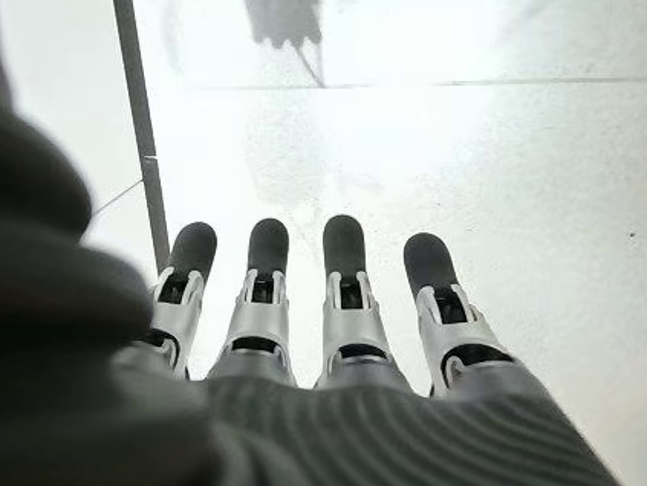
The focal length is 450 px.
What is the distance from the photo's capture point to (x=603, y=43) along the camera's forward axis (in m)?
0.502

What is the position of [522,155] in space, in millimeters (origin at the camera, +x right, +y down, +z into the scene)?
(224, -100, 550)

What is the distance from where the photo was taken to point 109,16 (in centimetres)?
43.1

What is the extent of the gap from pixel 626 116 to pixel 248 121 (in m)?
0.412

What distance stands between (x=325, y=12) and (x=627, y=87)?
1.074 ft

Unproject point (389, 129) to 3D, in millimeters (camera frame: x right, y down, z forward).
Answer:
(76, -133, 544)

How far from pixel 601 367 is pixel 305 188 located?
45.8 cm

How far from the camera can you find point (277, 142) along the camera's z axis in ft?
1.814

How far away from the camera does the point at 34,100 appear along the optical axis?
333mm

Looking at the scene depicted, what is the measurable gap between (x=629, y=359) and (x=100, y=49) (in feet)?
2.414

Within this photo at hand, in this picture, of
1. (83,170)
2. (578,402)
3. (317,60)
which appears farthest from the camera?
(578,402)

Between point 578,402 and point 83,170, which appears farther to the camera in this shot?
point 578,402

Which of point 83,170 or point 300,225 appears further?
point 300,225

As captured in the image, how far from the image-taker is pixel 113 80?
0.449m

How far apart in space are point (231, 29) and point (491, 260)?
16.52 inches

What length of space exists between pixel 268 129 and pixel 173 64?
13.5 cm

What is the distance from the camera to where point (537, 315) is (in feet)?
2.063

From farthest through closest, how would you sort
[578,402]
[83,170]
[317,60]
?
[578,402] → [317,60] → [83,170]

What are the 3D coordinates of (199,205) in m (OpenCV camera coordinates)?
(-0.163, -0.049, 0.586)

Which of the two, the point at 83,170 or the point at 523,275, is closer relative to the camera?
the point at 83,170

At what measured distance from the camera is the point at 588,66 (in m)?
0.511

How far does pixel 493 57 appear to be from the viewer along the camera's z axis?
0.511 metres

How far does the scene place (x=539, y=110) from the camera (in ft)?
1.740
